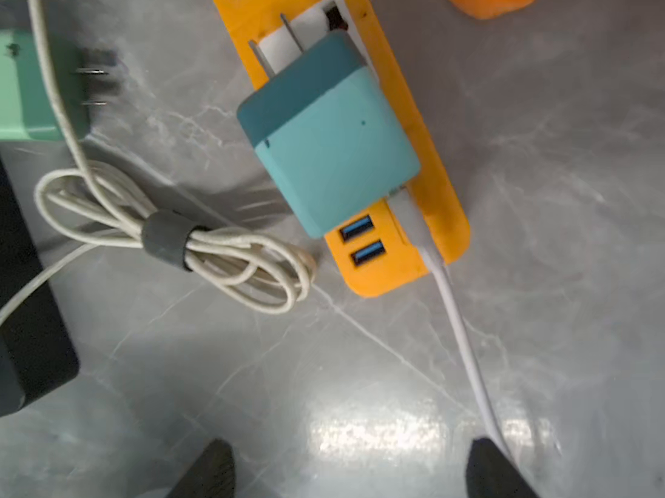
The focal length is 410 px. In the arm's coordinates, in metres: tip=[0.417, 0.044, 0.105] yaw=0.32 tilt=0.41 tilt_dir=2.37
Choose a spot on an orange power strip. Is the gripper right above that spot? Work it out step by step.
Orange power strip: pixel (386, 277)
Where the gripper would land: (379, 328)
Gap right in the picture ≈ 0.005 m
Gap up in the picture ≈ 0.029 m
Picture right, in the arm's axes = (cos(yaw), sin(yaw)) = (cos(0.32), sin(0.32)) = (0.949, 0.315)
Picture up, in the arm's axes = (-sin(yaw), cos(yaw)) = (-0.315, 0.949)
Move = gap right × picture right + gap up × picture up = 0.005 × (0.949, 0.315) + 0.029 × (-0.315, 0.949) = (-0.004, 0.029) m
Target = tip + move = (0.417, 0.044) + (-0.004, 0.029) = (0.413, 0.073) m
Length of the move = √((-0.004)² + 0.029²) = 0.029 m
Lined up (within 0.02 m)? 0.029 ≥ 0.02, so no
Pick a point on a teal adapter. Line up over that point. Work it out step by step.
Teal adapter: pixel (330, 139)
Where the gripper would land: (379, 328)
Gap right in the picture ≈ -0.009 m
Gap up in the picture ≈ 0.071 m
Picture right, in the arm's axes = (cos(yaw), sin(yaw)) = (cos(0.32), sin(0.32)) = (0.949, 0.315)
Picture up, in the arm's axes = (-sin(yaw), cos(yaw)) = (-0.315, 0.949)
Move = gap right × picture right + gap up × picture up = -0.009 × (0.949, 0.315) + 0.071 × (-0.315, 0.949) = (-0.031, 0.065) m
Target = tip + move = (0.417, 0.044) + (-0.031, 0.065) = (0.386, 0.109) m
Length of the move = √((-0.031)² + 0.065²) = 0.072 m
Lined up already (within 0.02 m)? 0.072 ≥ 0.02, so no
